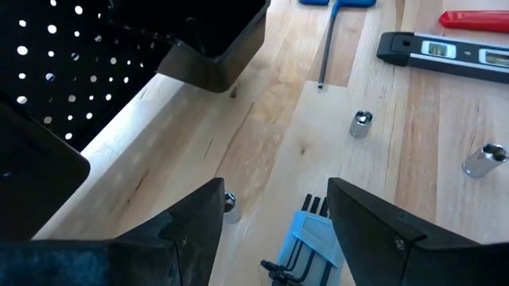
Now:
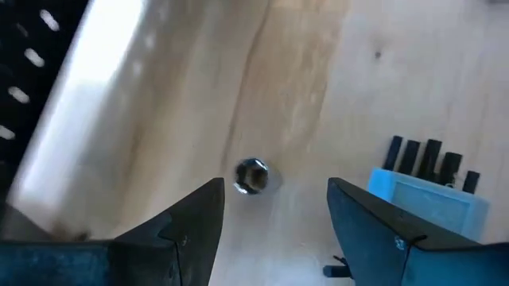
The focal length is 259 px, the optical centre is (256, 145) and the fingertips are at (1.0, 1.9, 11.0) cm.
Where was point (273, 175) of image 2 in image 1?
[236, 210]
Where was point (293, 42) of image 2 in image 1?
[258, 137]
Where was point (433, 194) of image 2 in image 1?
[325, 223]
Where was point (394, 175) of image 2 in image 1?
[306, 213]
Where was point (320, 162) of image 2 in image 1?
[266, 205]
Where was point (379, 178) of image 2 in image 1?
[298, 214]
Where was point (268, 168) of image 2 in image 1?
[236, 203]
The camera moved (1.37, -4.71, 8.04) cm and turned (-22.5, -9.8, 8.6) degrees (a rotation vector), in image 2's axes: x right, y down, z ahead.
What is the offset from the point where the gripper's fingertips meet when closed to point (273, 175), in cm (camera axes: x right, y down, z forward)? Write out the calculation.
Same point in image 1: (236, 210)
Lens distortion: small
Corrected for the turn = (236, 210) rotated by (22.5, 9.8, -8.6) degrees = (283, 106)
Parallax in y = 106 − 175 = -69 px
Pixels from centre = 106 − 145 = -39 px
Depth = (focal length × move down − pixels from centre × move ahead) / parallax = (259 × (-4.71) − (-39) × 8.04) / (-69) = (-1219.89 − (-313.56)) / (-69) = -906.33 / (-69) = 13.1 cm
Right of the camera = (x − centre x) × depth / focal length = (273 − 256) × 13.1 / 259 = 0.9 cm
Down from the camera = (y − centre y) × depth / focal length = (175 − 145) × 13.1 / 259 = 1.5 cm
Offset = (right, down, depth) − fingertips = (0.9, 1.5, 13.1) − (1.0, 1.9, 11.0) = (-0.1, -0.4, 2.1) cm
Would the fingertips close on that exact spot? no
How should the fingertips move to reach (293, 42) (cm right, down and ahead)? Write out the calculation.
Same point in image 1: (258, 137)
Lens distortion: small, but the shift is too small to rely on once the turn is undone
Depth by eye ≈ 14.4 cm
Right of the camera = (x − centre x) × depth / focal length = (293 − 256) × 14.4 / 259 = 2.1 cm
Down from the camera = (y − centre y) × depth / focal length = (42 − 145) × 14.4 / 259 = -5.7 cm
Offset = (right, down, depth) − fingertips = (2.1, -5.7, 14.4) − (1.0, 1.9, 11.0) = (1.1, -7.6, 3.4) cm
Would the fingertips close on that exact spot? no
